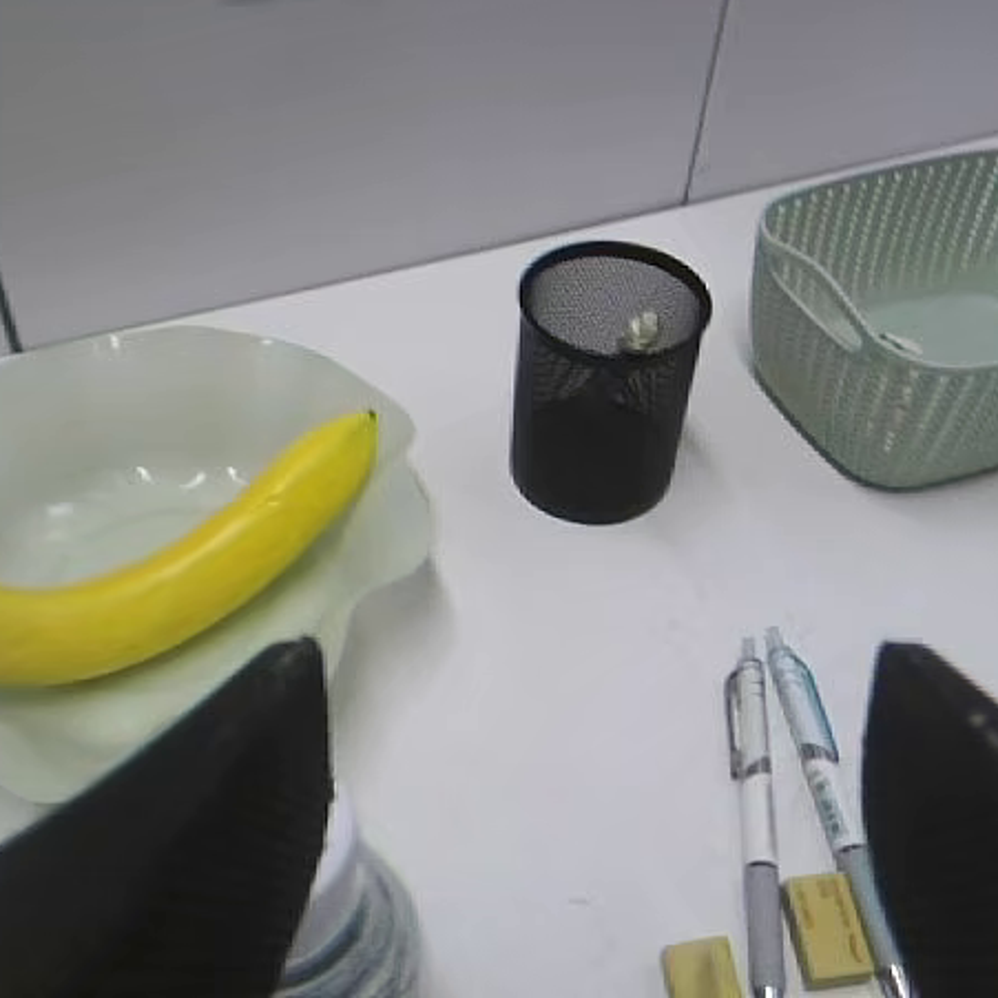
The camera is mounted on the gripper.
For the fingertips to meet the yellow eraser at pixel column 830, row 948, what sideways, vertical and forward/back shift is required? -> Shift 7.8 centimetres right, 20.2 centimetres down and 16.5 centimetres forward.
